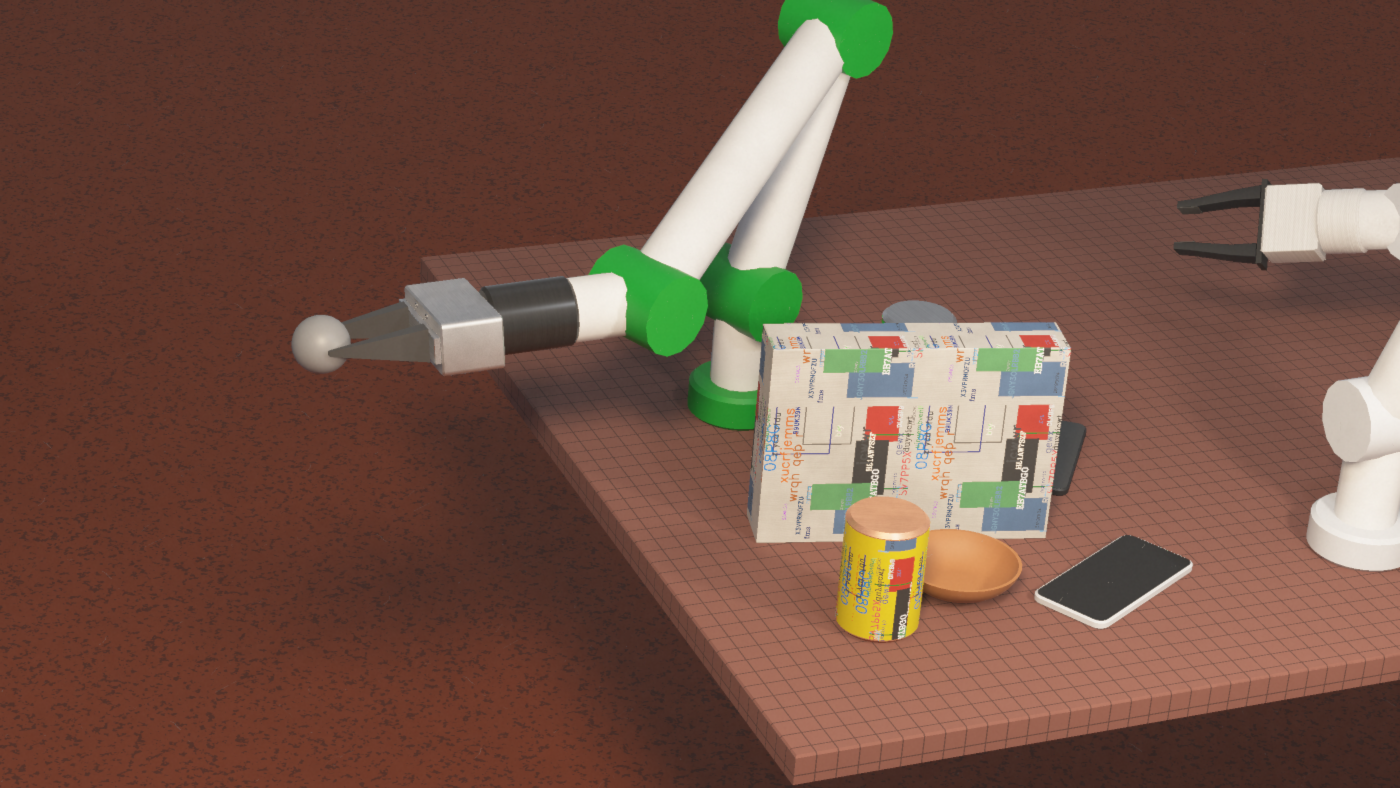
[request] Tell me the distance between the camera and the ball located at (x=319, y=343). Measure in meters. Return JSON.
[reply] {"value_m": 2.68}
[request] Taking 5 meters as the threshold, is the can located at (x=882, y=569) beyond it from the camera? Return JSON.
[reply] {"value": false}
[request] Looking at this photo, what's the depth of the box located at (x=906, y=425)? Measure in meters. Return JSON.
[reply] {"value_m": 2.88}
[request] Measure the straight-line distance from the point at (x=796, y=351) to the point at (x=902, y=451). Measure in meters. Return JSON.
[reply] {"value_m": 0.15}
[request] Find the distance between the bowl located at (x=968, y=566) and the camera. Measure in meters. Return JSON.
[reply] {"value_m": 2.89}
